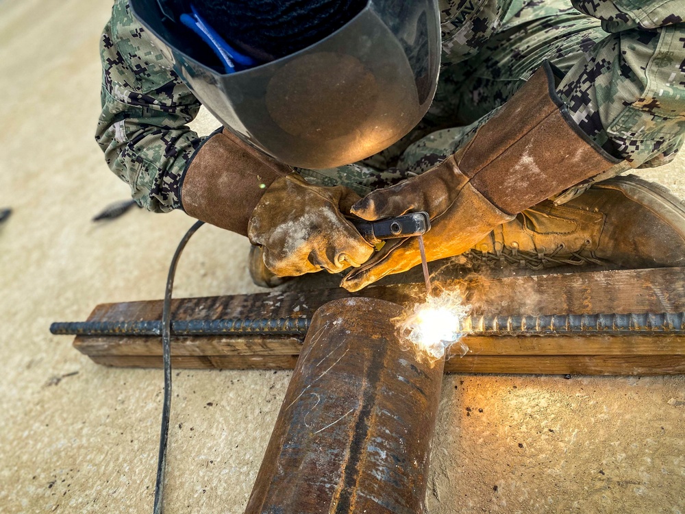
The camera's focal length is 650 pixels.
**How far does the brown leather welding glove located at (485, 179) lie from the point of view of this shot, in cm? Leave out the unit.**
73.3

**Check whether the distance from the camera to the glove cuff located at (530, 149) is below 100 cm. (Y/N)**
Y

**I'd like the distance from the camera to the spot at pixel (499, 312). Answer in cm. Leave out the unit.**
77.1

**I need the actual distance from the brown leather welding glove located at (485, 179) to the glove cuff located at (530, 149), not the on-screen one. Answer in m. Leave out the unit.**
0.058

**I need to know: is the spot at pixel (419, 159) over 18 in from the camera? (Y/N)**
Y

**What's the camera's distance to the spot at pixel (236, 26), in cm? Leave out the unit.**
58.3

